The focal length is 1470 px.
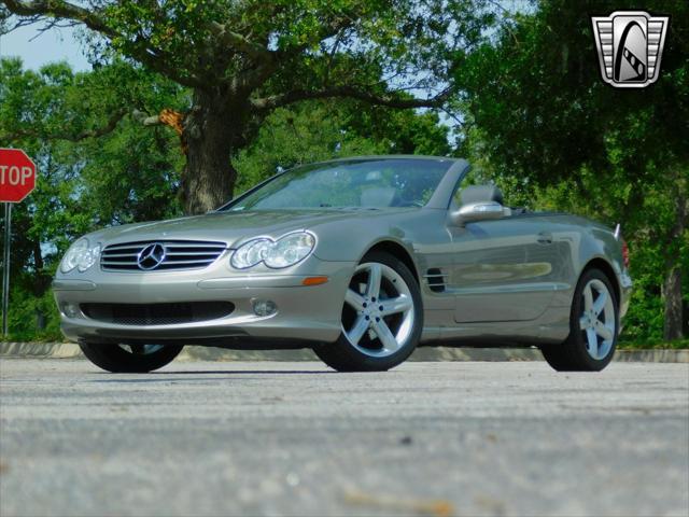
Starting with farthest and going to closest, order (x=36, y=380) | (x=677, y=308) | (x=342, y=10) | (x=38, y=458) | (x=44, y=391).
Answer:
1. (x=677, y=308)
2. (x=342, y=10)
3. (x=36, y=380)
4. (x=44, y=391)
5. (x=38, y=458)

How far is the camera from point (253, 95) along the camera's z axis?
28156 millimetres

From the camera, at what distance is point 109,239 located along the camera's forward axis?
9.66m

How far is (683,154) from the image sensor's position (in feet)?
72.8

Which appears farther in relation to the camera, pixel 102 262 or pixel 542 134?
pixel 542 134

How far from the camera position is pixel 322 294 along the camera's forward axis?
8992 mm

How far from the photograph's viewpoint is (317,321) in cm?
896

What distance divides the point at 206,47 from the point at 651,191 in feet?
66.9

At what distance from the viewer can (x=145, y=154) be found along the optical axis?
49.8 meters

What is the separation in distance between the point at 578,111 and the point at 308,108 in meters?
8.97

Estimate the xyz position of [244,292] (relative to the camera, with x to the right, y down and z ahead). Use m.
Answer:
(-0.60, 0.21, 8.91)

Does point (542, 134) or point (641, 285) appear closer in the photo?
point (542, 134)

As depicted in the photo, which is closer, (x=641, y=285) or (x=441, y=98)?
(x=441, y=98)

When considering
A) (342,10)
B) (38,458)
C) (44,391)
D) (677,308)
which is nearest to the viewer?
(38,458)

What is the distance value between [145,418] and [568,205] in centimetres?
3831

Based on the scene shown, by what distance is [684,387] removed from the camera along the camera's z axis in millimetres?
7250

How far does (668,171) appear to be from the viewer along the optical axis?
3098cm

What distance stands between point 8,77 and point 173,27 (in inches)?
1612

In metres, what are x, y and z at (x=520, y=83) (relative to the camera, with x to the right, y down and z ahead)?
(2.77, -2.76, 23.23)

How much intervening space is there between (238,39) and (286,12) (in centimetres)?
86

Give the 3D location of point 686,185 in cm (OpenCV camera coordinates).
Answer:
(864, -184, 3725)

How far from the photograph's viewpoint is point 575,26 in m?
21.3

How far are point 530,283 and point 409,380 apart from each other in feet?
8.93
